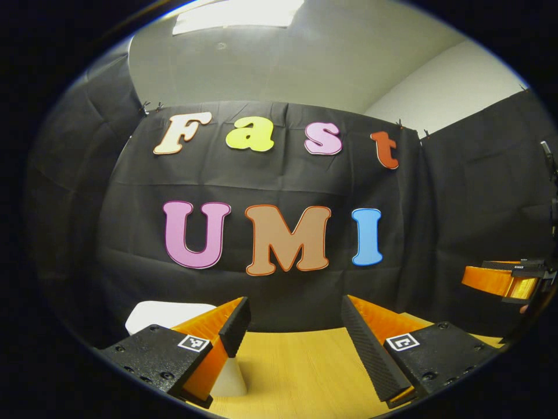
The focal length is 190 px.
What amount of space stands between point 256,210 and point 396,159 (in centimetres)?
73.1

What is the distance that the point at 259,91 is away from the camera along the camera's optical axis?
1667mm

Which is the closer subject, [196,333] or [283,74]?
[196,333]

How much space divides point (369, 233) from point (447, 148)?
2.174 ft

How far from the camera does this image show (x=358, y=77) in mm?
1249

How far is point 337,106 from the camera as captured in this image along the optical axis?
172.3cm

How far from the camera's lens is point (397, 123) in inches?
31.75

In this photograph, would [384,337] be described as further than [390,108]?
No

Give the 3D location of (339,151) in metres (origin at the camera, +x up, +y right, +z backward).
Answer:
(0.305, 0.272, -0.767)

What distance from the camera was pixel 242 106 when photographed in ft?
2.754

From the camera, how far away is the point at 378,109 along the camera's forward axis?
1.438 m

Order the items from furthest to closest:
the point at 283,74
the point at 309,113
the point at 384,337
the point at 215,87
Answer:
the point at 215,87 > the point at 283,74 > the point at 309,113 > the point at 384,337

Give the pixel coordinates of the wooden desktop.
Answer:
[297,372]

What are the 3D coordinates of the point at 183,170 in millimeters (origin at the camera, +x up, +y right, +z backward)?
(192, -421, -710)

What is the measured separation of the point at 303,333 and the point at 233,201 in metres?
0.694

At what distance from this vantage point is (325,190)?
71.1 centimetres

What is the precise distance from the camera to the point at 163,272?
24.13 inches

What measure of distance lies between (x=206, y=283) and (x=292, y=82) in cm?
207.7
